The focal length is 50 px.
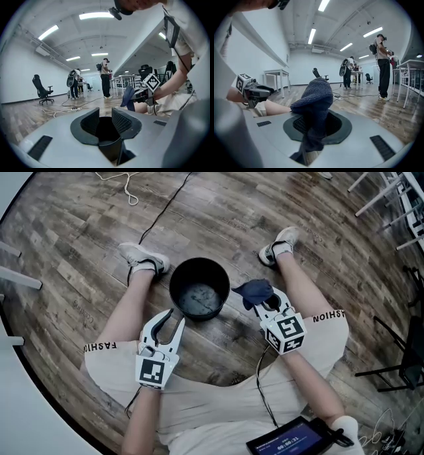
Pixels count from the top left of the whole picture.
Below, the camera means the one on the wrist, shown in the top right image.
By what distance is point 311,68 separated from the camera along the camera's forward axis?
12.638 feet

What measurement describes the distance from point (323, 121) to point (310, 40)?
3.734 m

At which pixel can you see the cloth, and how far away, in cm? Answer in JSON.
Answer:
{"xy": [314, 95], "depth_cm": 7.0}

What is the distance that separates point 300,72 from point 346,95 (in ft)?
11.260

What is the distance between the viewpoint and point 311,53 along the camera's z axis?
3796 mm

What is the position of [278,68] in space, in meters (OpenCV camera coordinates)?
(-1.898, -0.711, 1.899)

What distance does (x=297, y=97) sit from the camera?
125.6cm

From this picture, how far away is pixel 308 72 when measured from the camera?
149.41 inches

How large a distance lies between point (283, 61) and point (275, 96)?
6.818 feet

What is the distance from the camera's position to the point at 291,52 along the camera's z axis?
131.92 inches

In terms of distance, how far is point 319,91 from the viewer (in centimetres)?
7.1

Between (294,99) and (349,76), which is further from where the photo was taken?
(349,76)

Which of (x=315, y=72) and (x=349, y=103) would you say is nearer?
(x=349, y=103)

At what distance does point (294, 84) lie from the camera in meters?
3.582

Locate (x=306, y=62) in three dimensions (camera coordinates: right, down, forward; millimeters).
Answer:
(-1003, -1653, 3727)

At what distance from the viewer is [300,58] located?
3.595 m

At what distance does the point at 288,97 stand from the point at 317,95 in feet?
5.071

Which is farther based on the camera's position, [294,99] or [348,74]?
[348,74]
